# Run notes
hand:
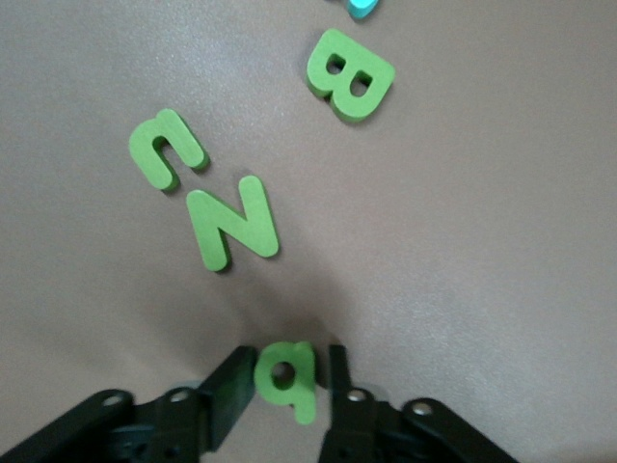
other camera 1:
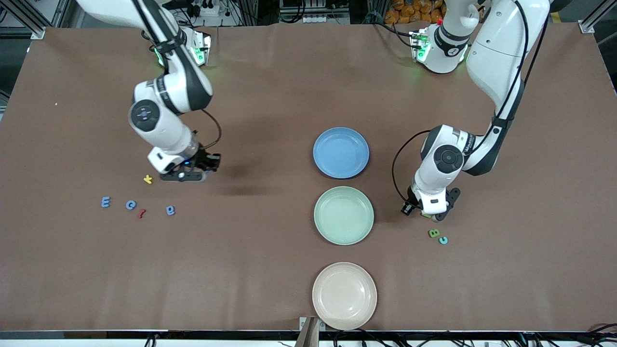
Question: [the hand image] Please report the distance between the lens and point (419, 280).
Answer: 6.1 inches

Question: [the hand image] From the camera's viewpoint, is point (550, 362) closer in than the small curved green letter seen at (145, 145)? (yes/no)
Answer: no

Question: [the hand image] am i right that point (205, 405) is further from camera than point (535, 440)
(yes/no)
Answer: no

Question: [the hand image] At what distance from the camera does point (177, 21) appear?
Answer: 5.6 inches

